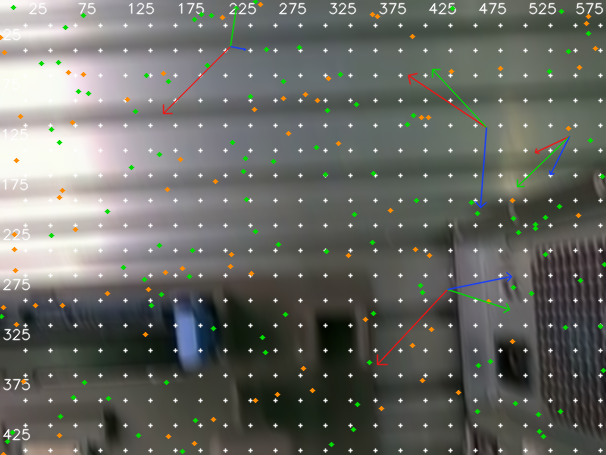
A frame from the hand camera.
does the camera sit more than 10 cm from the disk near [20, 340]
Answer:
yes
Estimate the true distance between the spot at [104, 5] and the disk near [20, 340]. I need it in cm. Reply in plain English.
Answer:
Measured in 3D, the distance from the spot at [104, 5] to the disk near [20, 340] is 23.4 cm.
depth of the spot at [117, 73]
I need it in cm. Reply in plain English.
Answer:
The camera depth at the spot at [117, 73] is 36.0 cm.
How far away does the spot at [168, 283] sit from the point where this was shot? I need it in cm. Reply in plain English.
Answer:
Looking through the camera, the spot at [168, 283] is about 34.6 cm away.
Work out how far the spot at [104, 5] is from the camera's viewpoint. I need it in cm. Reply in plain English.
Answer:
The depth of the spot at [104, 5] is 36.4 cm.
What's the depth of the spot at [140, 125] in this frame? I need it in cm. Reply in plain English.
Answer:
From where the picture was taken, the spot at [140, 125] is about 35.8 cm away.
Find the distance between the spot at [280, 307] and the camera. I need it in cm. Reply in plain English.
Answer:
The estimated depth of the spot at [280, 307] from the camera is 35.0 cm.
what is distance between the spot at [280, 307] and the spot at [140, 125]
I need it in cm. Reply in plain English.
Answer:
The segment joining the spot at [280, 307] and the spot at [140, 125] has a length of 12.6 cm.
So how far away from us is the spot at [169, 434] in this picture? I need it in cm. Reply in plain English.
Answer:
The z-distance from the camera to the spot at [169, 434] is 33.4 cm.
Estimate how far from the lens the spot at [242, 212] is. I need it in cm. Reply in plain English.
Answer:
The spot at [242, 212] lies at roughly 35.9 cm from the camera.
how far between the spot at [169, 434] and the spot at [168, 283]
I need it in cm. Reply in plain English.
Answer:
The distance from the spot at [169, 434] to the spot at [168, 283] is 8.1 cm.
